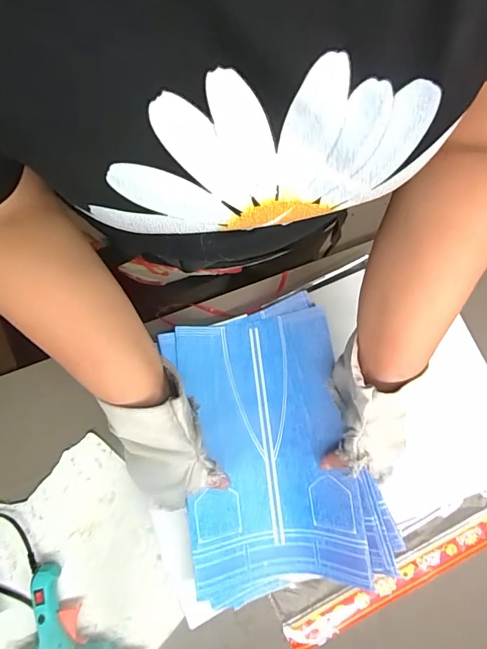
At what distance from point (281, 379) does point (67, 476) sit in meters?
0.273

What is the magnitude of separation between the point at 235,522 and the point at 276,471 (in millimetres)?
70

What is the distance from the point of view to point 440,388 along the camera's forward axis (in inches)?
20.54

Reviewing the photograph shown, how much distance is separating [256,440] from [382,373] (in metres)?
0.186

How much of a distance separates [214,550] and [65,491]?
0.186 m

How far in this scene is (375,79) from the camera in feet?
0.538

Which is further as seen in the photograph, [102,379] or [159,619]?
[159,619]

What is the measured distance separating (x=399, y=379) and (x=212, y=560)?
271 millimetres

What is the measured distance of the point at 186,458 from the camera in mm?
369

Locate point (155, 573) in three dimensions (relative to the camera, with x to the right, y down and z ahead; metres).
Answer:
(-0.098, 0.278, 0.457)

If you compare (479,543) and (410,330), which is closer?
(410,330)

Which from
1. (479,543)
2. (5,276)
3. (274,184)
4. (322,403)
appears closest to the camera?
(274,184)

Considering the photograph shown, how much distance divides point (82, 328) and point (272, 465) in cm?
26.8

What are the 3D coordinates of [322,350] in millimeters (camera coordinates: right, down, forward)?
(82, 27, 427)

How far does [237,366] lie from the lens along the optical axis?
488 mm

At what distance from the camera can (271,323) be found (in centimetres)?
47.6

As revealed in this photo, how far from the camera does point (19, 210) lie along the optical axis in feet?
0.920

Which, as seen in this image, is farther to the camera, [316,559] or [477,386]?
[477,386]

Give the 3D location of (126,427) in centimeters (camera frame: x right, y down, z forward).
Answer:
(-10.2, 9.0, 35.6)

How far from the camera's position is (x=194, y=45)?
0.149m

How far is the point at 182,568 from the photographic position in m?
0.444

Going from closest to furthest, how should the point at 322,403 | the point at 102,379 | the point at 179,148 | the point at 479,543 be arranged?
the point at 179,148
the point at 102,379
the point at 322,403
the point at 479,543

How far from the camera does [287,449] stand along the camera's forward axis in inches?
18.17
